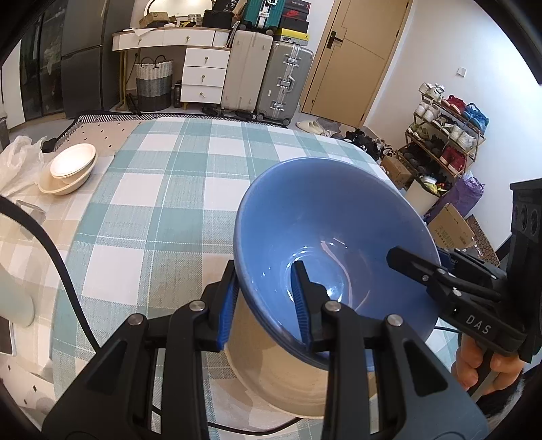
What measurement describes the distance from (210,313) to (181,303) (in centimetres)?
19.4

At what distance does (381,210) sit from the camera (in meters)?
0.214

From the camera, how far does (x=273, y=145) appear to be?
0.596 metres

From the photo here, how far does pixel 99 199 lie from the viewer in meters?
0.305

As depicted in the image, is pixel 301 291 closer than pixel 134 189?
Yes

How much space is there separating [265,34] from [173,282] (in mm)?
2182

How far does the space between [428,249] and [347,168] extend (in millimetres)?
130

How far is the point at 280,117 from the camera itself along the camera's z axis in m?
2.164

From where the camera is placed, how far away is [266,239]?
0.181m

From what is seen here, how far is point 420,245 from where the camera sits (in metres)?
0.180

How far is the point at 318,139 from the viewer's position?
720 millimetres

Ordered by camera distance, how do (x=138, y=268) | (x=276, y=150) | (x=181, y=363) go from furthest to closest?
1. (x=276, y=150)
2. (x=138, y=268)
3. (x=181, y=363)

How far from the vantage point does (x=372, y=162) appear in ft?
2.367

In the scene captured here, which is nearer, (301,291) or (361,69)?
(301,291)

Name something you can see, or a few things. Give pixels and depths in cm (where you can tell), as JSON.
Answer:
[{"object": "blue bowl", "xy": [325, 217], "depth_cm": 22.6}, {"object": "white plastic bag", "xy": [17, 166]}, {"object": "beige bowl", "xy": [271, 379]}]

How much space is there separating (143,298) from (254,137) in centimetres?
52.2

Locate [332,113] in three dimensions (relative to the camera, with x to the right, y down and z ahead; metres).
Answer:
(1.025, -1.518, 2.822)

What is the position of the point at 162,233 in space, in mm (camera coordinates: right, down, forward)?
(-164, 34, 302)
